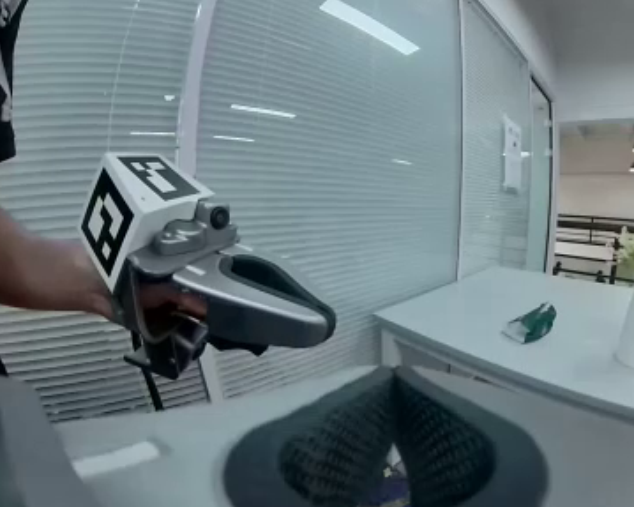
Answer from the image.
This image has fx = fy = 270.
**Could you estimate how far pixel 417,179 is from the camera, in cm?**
The camera is 97.0 centimeters from pixel 417,179.

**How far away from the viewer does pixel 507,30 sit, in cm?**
The depth is 120.9 centimeters.

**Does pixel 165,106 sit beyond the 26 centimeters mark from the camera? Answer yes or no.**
Yes

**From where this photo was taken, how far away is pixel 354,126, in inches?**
Somewhere near 31.5 inches.

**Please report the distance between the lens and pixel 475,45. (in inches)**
42.2 inches from the camera.

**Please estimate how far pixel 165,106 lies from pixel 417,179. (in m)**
My estimate is 0.859 meters.

